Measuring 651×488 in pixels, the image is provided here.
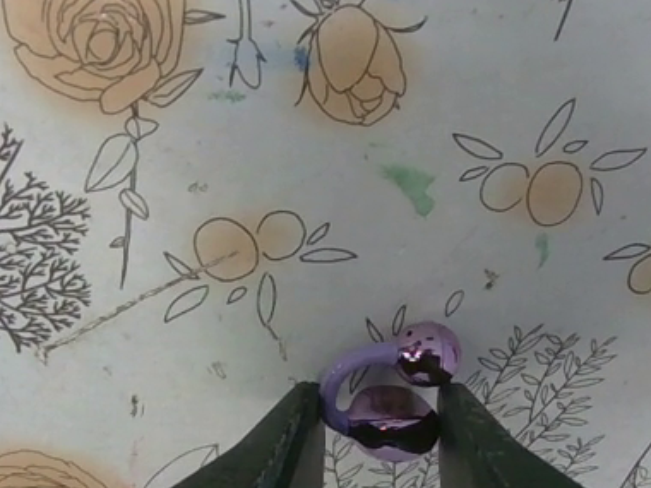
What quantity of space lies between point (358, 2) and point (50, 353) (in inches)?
3.31

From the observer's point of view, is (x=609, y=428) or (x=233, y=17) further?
(x=609, y=428)

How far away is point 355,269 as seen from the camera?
5.49 inches

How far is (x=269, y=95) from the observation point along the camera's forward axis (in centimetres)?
12.4

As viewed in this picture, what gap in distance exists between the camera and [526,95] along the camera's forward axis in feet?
0.420

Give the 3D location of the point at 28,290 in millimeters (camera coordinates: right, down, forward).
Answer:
(-52, 8, 135)

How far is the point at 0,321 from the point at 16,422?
23mm

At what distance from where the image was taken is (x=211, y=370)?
14.7 cm

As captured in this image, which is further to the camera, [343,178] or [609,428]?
[609,428]

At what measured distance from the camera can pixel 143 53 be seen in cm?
11.9

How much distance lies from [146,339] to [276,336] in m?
0.024

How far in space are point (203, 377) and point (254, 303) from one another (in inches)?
0.77

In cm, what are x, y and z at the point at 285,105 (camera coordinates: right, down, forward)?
(-0.6, -2.3, 12.5)

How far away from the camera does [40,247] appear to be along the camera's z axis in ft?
0.433

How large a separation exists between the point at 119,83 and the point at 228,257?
35 mm

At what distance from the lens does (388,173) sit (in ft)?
0.433

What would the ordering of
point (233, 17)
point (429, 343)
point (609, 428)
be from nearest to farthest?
point (233, 17) < point (429, 343) < point (609, 428)

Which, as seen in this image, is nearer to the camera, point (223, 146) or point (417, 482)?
point (223, 146)

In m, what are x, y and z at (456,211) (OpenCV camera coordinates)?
(0.024, -0.006, 0.136)

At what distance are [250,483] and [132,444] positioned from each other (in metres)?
0.070

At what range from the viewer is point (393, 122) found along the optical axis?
0.128 meters

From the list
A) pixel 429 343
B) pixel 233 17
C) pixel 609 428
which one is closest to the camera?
pixel 233 17

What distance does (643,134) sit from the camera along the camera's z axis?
133 mm
